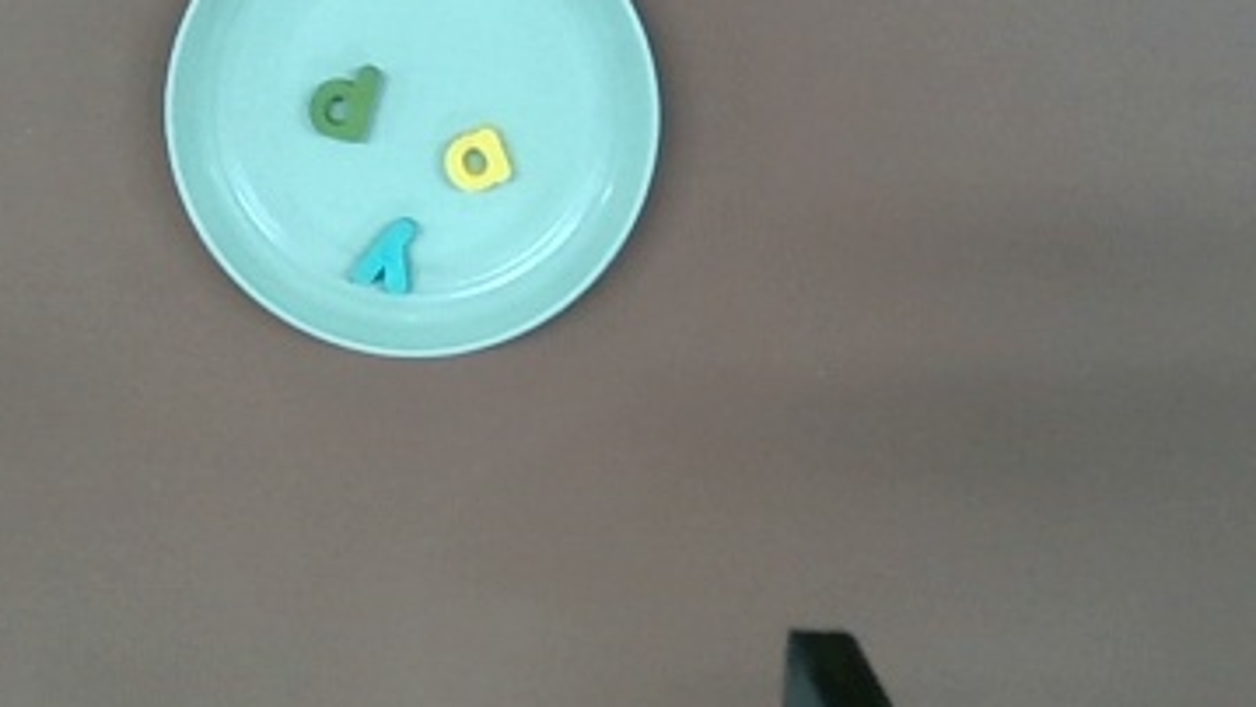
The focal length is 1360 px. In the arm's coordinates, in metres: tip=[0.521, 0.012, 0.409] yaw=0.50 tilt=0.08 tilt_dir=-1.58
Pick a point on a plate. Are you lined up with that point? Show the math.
Plate: pixel (505, 117)
Where the gripper would land: (490, 128)
Gap right in the image ≈ 0.007 m
Gap up in the image ≈ 0.004 m
Image right, in the arm's axes = (cos(yaw), sin(yaw)) = (cos(0.50), sin(0.50)) = (0.878, 0.479)
Image up, in the arm's axes = (-sin(yaw), cos(yaw)) = (-0.479, 0.878)
Move = gap right * image right + gap up * image up = 0.007 * (0.878, 0.479) + 0.004 * (-0.479, 0.878) = (0.004, 0.007) m
New position = tip + move = (0.521, 0.012) + (0.004, 0.007) = (0.525, 0.019) m
Length of the move = sqrt(0.004^2 + 0.007^2) = 0.008 m
Lined up (within 0.02 m)? 0.008 < 0.02, so yes
